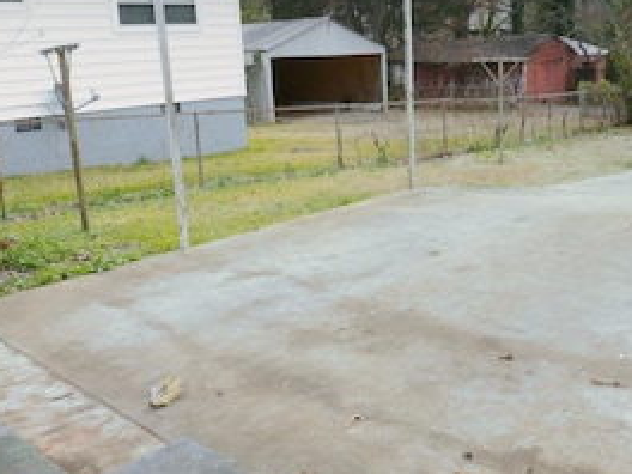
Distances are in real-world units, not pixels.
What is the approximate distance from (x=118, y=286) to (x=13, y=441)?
8.85ft

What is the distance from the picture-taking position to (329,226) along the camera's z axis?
728 centimetres

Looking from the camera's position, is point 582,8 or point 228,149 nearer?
point 228,149

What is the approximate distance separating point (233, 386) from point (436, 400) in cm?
107

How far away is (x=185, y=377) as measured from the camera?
392 cm

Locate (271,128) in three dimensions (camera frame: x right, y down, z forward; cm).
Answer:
(-129, -333, 2204)

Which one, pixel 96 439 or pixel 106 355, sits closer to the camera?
pixel 96 439

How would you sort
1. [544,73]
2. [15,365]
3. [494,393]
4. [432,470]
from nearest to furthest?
[432,470]
[494,393]
[15,365]
[544,73]

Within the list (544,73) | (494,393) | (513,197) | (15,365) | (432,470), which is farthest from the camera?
(544,73)

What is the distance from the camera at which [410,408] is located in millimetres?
3389

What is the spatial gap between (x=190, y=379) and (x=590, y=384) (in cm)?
210

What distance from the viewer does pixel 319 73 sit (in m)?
28.9

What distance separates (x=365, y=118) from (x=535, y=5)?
1369 cm

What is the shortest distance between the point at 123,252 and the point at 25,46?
7.99 m

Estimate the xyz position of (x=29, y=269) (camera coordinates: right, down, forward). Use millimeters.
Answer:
(-2418, 282, 6277)

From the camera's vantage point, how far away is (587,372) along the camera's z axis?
143 inches

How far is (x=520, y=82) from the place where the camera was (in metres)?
27.0

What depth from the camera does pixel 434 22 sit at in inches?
1310

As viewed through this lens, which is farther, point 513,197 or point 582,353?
point 513,197

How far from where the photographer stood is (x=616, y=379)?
3.54 m

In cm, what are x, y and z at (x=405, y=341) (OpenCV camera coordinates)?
(55, 62, 419)

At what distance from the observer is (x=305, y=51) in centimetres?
2397

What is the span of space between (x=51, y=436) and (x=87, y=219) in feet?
15.9
